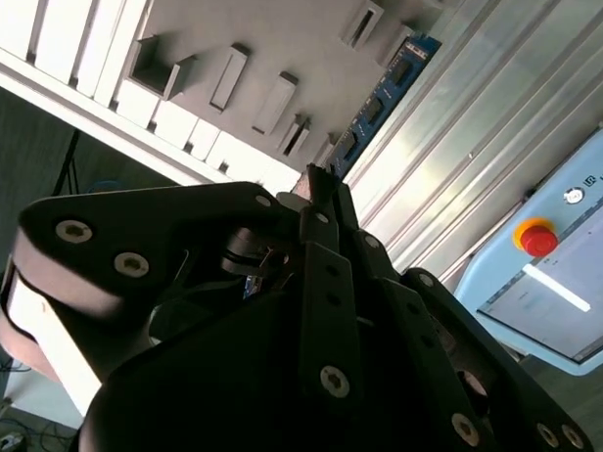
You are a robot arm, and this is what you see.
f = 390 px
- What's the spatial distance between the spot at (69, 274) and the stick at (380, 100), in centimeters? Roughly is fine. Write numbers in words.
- twelve centimetres
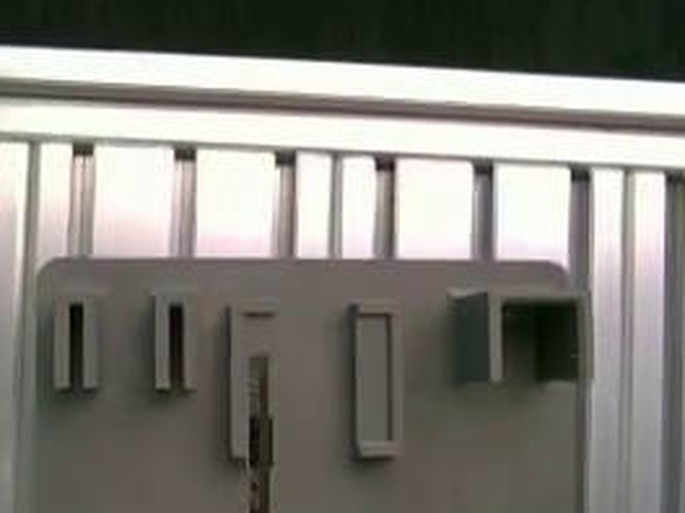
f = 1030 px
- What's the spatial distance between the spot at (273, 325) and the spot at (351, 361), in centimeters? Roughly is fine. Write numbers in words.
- three centimetres
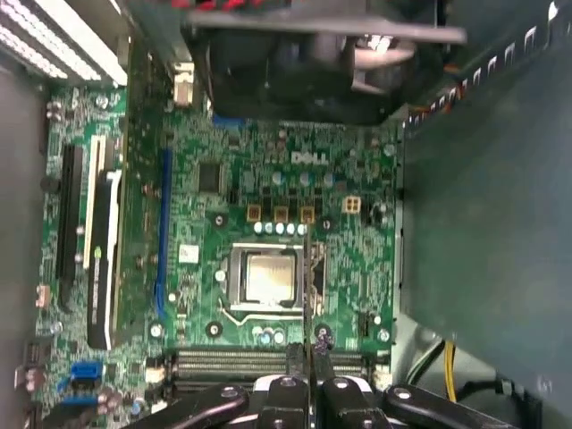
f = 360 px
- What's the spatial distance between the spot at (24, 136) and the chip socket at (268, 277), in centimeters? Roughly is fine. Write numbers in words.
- eighteen centimetres
